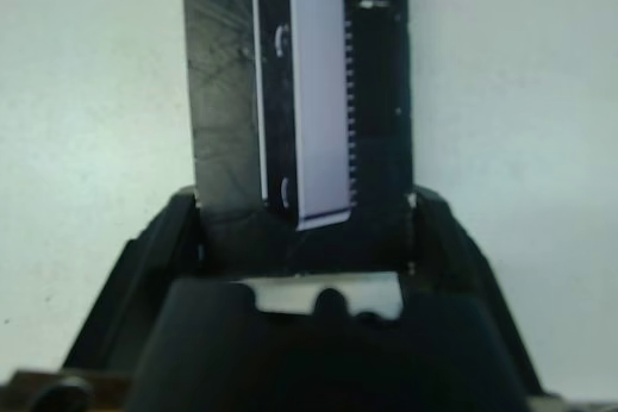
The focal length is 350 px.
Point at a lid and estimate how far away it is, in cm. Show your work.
Location: (318, 67)
Endpoints: (192, 107), (410, 99)
Apparent span = √((410 - 192)² + (107 - 99)²) = 218 px
Real span ≈ 6.1 cm
Depth = focal length × real span / apparent span = 350 × 6.1 / 218 = 9.8 cm
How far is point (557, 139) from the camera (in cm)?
13.6
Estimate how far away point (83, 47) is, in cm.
11.8
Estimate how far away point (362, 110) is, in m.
0.099
